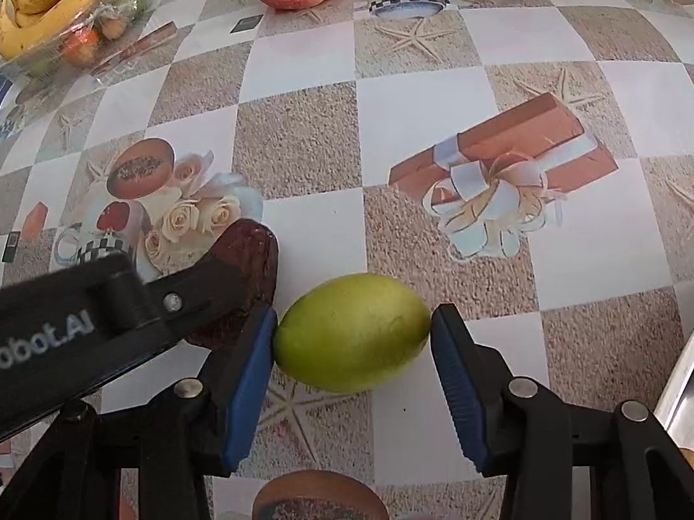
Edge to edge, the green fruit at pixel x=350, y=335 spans 0.041 m.
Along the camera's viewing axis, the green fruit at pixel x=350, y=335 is 0.101 m out.
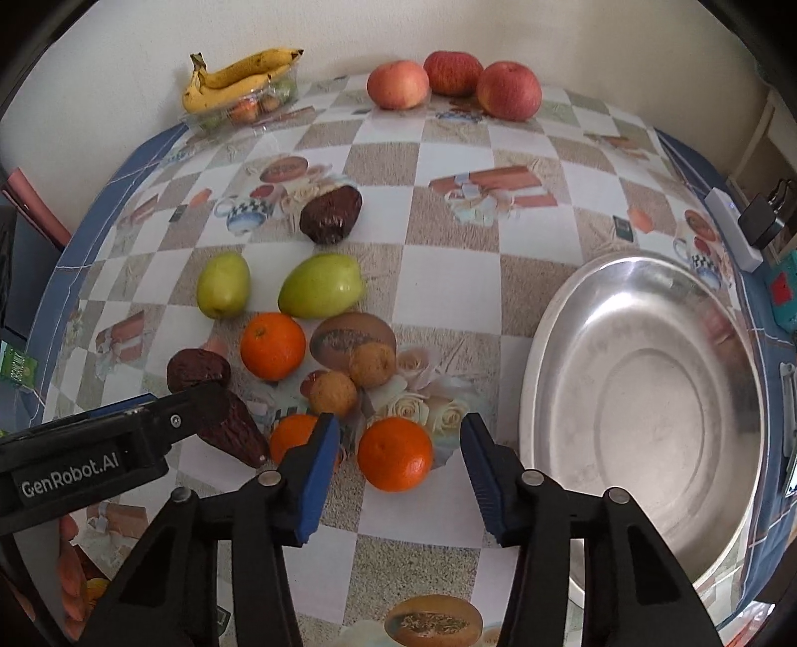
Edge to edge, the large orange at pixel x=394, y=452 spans 0.034 m.
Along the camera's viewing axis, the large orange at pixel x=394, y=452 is 0.125 m out.
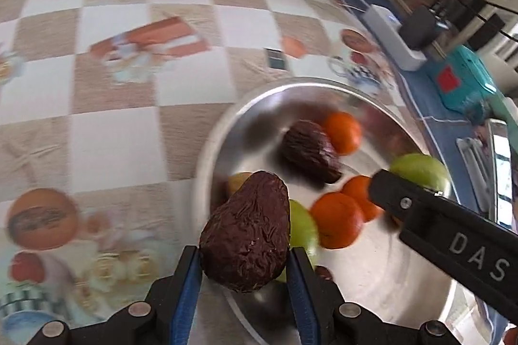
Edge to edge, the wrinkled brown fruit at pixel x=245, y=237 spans 0.033 m.
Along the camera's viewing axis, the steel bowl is 0.205 m out.
